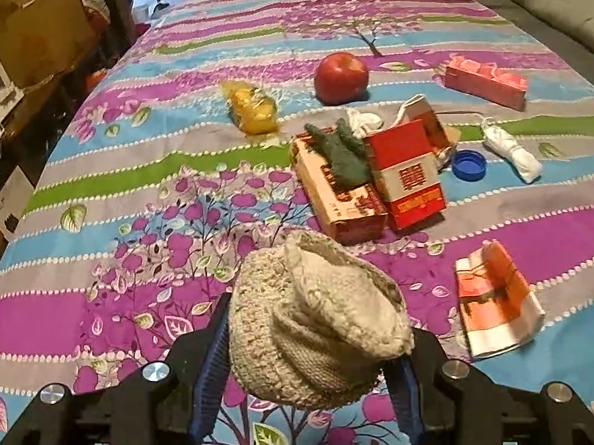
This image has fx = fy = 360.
Versus the red apple, is the crumpled red-and-white wrapper further right or further left in the image?
=> Right
In this photo, which way must the beige knitted sock travel vertically to reach the rolled white tissue: up or down?
=> Up
Which is it in the photo: is the pink box near (x=482, y=82) up or down from the beige knitted sock?
=> Up
Seen from the wrist camera, is moving the beige knitted sock toward the rolled white tissue a move to the right or to the left?
=> Right
